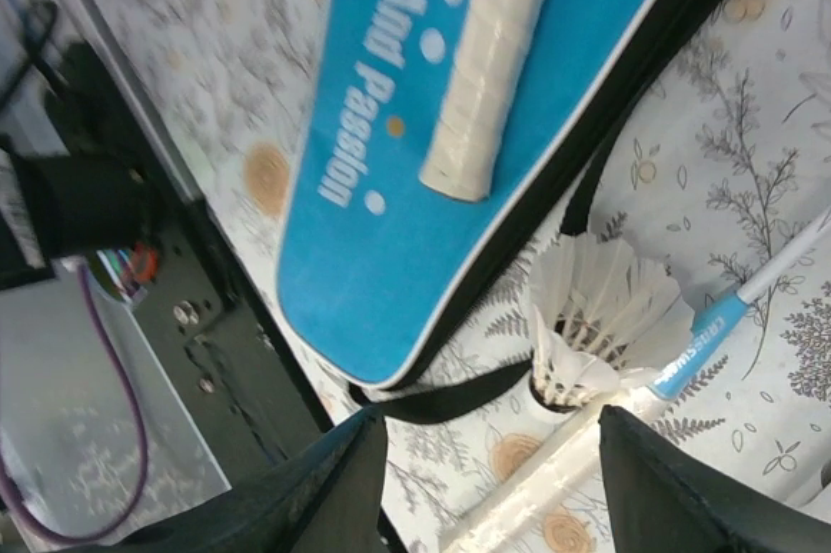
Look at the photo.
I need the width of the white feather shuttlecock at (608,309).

63 millimeters

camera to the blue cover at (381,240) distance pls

305 millimeters

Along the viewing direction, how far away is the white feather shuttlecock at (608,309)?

252 millimeters

